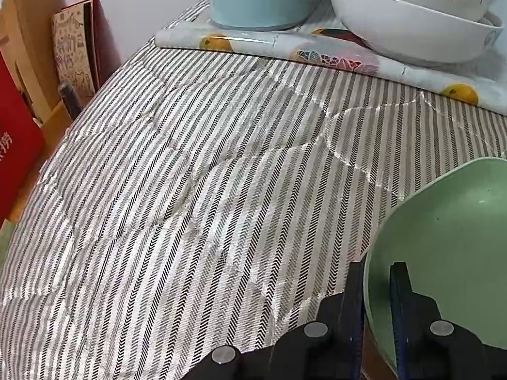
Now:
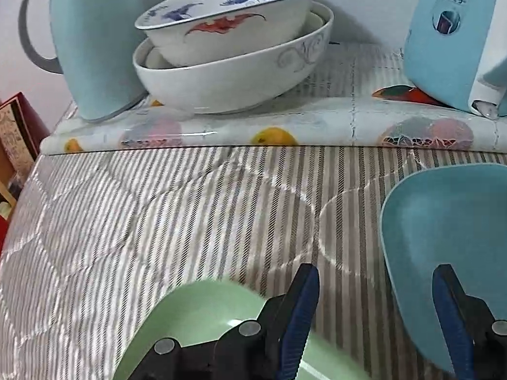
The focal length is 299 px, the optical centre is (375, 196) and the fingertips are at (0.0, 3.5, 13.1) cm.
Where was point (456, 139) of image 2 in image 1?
out of view
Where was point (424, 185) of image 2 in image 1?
out of view
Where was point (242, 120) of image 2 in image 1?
[433, 71]
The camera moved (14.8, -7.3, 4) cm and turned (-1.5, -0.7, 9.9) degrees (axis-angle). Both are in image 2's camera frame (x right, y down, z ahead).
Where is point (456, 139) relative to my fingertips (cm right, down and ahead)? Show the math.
In image 1: out of view, so can't triangulate
Depth ≈ 24.0 cm
Right of the camera ≈ 6.8 cm
Down from the camera ≈ -4.7 cm
From the fingertips = (right, down, depth) - fingertips = (6.8, -4.7, 24.0) - (0.0, 3.5, 13.1) = (6.8, -8.2, 10.9) cm
Between the fingers? no
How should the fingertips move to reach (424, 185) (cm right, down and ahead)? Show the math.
In image 1: out of view, so can't triangulate
Depth ≈ 20.6 cm
Right of the camera = (x - centre x) · depth / focal length = (424 - 375) · 20.6 / 299 = 3.4 cm
Down from the camera = (y - centre y) · depth / focal length = (185 - 196) · 20.6 / 299 = -0.8 cm
From the fingertips = (right, down, depth) - fingertips = (3.4, -0.8, 20.6) - (0.0, 3.5, 13.1) = (3.4, -4.3, 7.5) cm
Between the fingers? no
